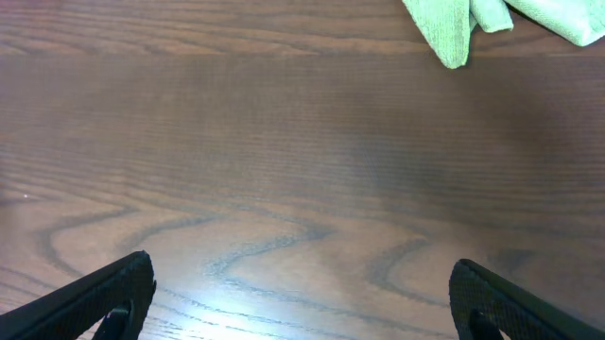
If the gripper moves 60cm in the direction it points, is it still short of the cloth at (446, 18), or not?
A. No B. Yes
A. No
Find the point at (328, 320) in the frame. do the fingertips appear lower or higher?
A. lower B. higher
B. higher
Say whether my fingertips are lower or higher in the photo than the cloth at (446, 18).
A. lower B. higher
A. lower
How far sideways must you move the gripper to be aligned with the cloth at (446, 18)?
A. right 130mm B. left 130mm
A. right 130mm
